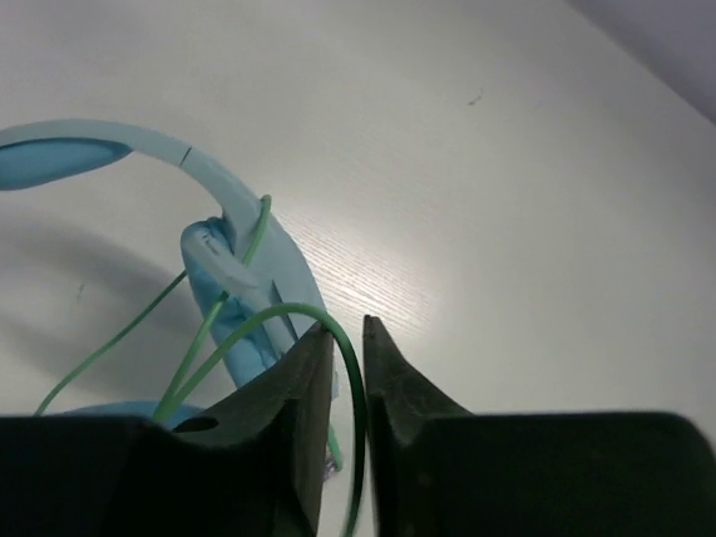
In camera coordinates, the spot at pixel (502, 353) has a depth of 45.8 cm.
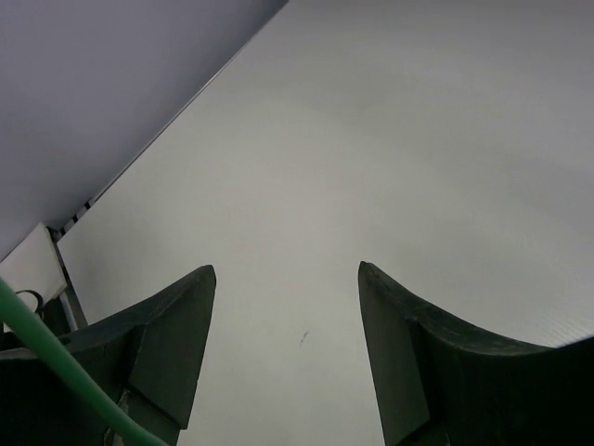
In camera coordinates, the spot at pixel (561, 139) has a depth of 29.9 cm.
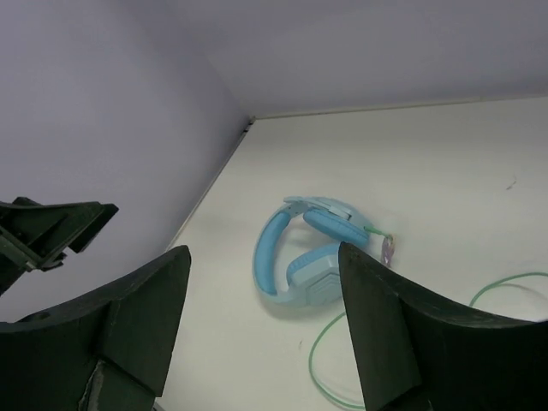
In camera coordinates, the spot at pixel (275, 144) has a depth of 85.2 cm.
